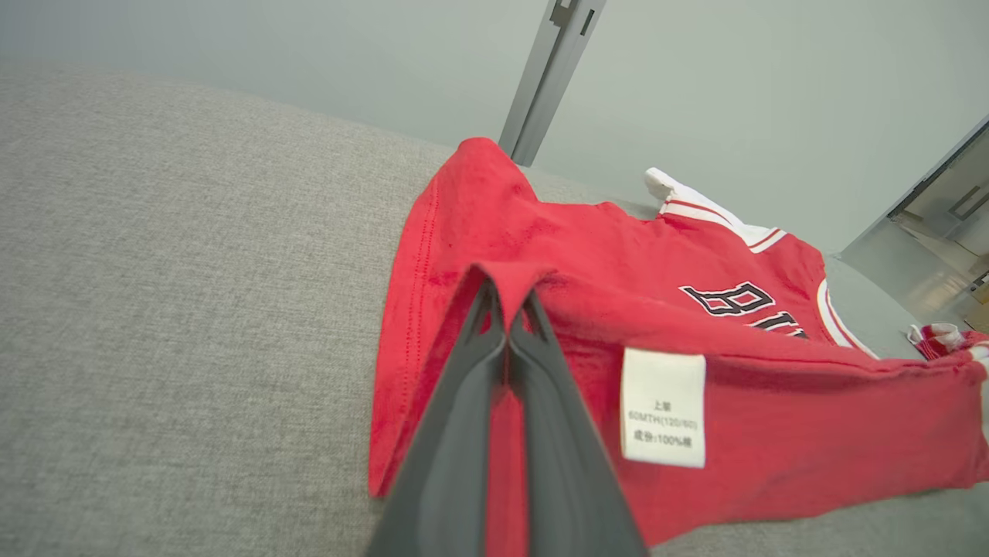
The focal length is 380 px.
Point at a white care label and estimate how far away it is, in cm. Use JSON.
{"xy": [661, 376], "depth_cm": 11.9}
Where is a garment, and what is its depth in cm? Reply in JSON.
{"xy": [688, 283], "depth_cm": 28.8}
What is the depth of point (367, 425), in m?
0.141
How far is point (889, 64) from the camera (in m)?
0.641
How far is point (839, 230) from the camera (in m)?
0.913
